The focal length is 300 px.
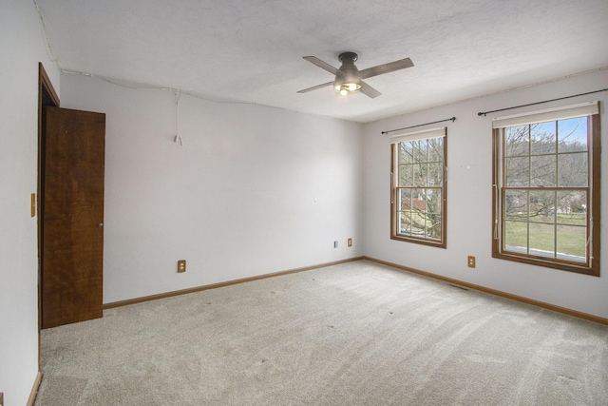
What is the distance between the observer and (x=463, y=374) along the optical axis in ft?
6.73

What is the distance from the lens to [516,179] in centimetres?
352

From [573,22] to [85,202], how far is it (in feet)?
13.5

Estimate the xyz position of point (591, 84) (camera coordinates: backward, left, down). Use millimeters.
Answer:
(-2928, -2761, -1141)

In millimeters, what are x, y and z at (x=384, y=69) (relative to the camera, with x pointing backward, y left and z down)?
(-2299, -606, -1003)

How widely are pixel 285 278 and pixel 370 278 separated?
3.85 feet

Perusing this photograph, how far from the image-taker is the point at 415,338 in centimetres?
253

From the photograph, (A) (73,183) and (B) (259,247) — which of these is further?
(B) (259,247)

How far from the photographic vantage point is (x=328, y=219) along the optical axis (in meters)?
4.89

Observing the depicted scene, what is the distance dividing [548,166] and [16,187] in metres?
4.42

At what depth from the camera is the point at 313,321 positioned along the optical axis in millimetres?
2852

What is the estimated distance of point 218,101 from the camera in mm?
3805

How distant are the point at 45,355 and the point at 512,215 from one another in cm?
464

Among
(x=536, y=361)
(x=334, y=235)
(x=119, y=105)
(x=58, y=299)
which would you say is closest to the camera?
(x=536, y=361)

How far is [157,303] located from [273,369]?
1.79 meters

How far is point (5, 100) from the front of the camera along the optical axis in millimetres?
1353

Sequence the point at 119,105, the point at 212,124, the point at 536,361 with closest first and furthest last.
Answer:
the point at 536,361 → the point at 119,105 → the point at 212,124

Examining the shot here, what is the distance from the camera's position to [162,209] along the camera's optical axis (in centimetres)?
346

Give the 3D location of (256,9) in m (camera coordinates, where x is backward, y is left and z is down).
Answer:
(-1.95, 0.31, -1.24)

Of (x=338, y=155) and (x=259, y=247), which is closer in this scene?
(x=259, y=247)

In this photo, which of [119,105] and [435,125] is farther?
[435,125]

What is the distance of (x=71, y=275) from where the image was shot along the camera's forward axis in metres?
2.76

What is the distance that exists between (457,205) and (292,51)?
9.48 ft
